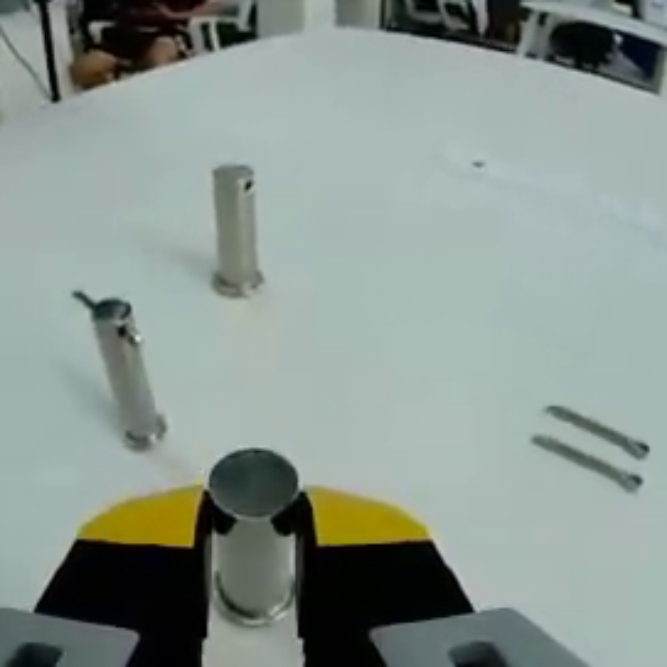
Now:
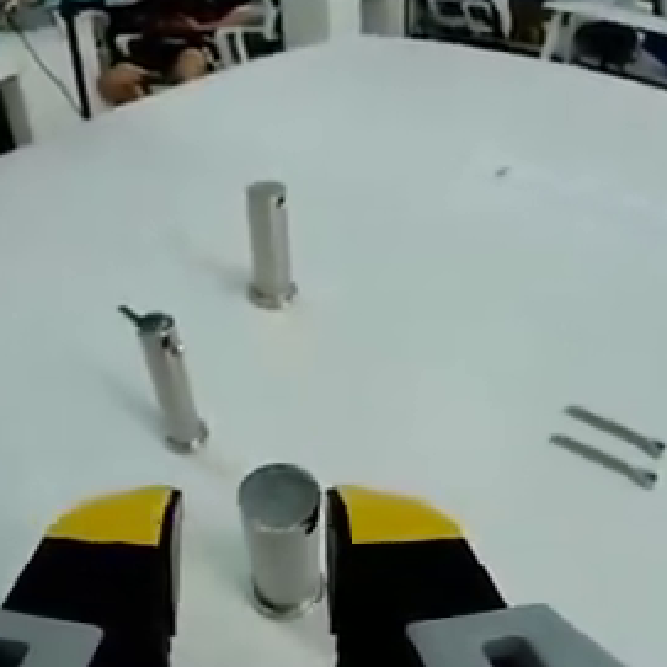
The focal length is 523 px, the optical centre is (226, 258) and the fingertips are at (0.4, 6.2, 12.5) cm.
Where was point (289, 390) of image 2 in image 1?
[253, 382]
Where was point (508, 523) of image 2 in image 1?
[481, 525]
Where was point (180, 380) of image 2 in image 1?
[138, 371]
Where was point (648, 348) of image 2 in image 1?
[629, 347]
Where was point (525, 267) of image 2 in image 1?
[501, 262]
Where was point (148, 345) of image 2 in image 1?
[103, 333]
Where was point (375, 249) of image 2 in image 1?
[345, 239]
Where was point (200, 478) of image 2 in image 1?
[159, 474]
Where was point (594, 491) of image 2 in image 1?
[576, 493]
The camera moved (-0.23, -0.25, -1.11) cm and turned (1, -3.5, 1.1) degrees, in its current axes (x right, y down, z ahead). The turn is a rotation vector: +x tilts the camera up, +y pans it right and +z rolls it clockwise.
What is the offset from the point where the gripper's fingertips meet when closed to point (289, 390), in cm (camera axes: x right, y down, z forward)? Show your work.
In image 1: (253, 382)
Lens distortion: small
Without the rotation = (253, 382) rotated by (-1, 3.5, -1.1) degrees = (288, 392)
Shift in y = 392 - 390 = 2 px, too small to triangulate
Depth ~ 22.5 cm
Right of the camera ~ 2.8 cm
Down from the camera ~ 5.8 cm
Offset = (right, down, depth) - fingertips = (2.8, 5.8, 22.5) - (0.4, 6.2, 12.5) = (2.4, -0.4, 10.0) cm
Between the fingers? no
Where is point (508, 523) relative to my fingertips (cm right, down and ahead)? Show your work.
In image 1: (481, 525)
Lens distortion: too large to triangulate
Depth ~ 15.1 cm
Right of the camera ~ 10.2 cm
Down from the camera ~ 9.6 cm
Offset = (right, down, depth) - fingertips = (10.2, 9.6, 15.1) - (0.4, 6.2, 12.5) = (9.8, 3.4, 2.6) cm
Between the fingers? no
